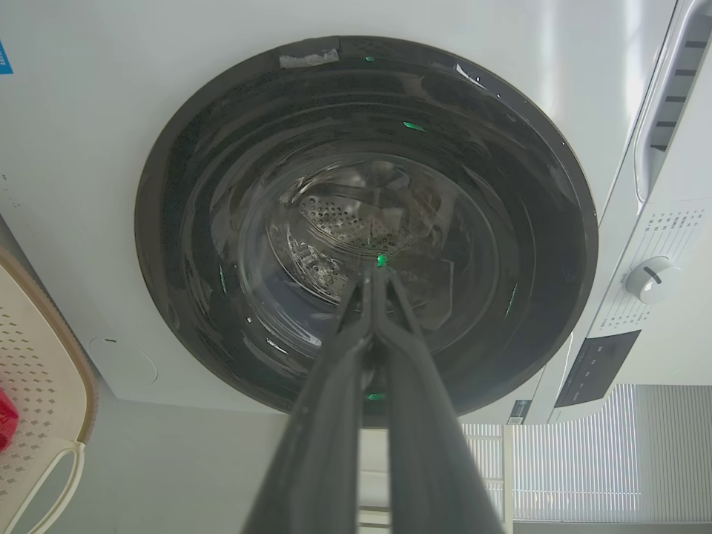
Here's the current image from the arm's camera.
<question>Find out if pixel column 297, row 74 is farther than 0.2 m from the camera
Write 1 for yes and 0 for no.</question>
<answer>1</answer>
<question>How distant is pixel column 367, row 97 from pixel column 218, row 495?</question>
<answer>about 1.102 m</answer>
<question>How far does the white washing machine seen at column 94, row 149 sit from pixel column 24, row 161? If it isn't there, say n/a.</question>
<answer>about 0.101 m</answer>
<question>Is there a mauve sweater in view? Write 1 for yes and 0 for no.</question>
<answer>0</answer>
